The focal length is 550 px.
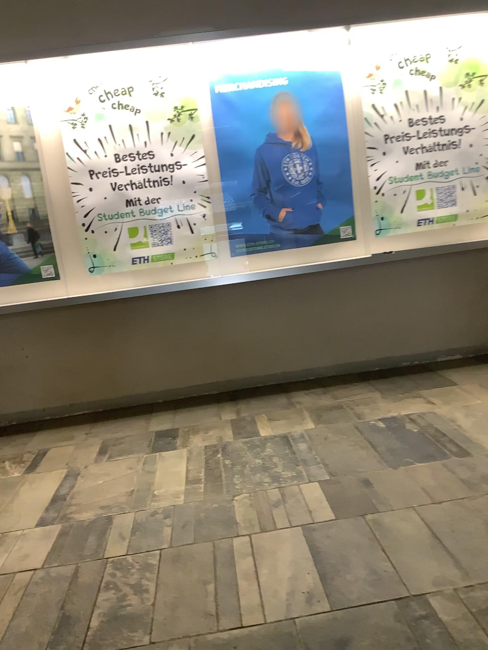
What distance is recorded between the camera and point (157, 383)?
3651 millimetres

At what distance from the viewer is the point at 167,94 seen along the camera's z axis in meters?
3.33

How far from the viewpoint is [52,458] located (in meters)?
2.85

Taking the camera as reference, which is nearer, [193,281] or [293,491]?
[293,491]

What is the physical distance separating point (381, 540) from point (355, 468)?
541mm

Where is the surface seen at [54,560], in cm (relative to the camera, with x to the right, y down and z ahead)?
(-65, 81, 189)

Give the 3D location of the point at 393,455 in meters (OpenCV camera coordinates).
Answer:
(0.65, 0.57, 2.37)

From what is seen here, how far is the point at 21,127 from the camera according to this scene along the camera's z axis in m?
3.30

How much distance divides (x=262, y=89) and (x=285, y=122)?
9.7 inches

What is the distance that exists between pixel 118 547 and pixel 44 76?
8.95 feet

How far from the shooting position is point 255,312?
3.64 m

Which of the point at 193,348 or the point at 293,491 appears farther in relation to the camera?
the point at 193,348

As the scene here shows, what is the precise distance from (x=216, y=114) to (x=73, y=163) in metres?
0.94

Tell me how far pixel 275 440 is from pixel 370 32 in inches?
99.4

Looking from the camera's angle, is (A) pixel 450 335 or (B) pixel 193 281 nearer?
(B) pixel 193 281

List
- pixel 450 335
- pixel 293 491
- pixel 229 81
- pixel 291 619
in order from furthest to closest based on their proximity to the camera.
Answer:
pixel 450 335 > pixel 229 81 > pixel 293 491 > pixel 291 619

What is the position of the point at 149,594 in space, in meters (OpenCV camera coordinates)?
(-0.28, 0.81, 1.65)

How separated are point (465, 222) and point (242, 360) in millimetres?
1745

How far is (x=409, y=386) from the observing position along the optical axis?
330 cm

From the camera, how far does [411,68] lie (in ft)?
11.2

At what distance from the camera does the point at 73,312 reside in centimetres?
353

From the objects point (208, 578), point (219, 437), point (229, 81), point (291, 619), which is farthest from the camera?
point (229, 81)

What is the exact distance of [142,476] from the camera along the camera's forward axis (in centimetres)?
250
